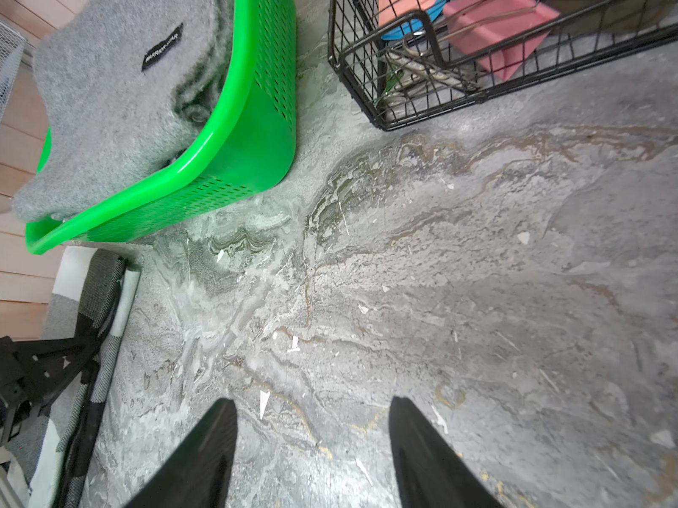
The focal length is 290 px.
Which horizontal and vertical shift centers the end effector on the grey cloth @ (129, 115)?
left by 0.15 m, up by 0.08 m
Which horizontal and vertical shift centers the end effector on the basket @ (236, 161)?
left by 0.06 m, up by 0.05 m
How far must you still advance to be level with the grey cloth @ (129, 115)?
0.18 m
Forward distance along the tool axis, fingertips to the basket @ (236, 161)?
0.14 m
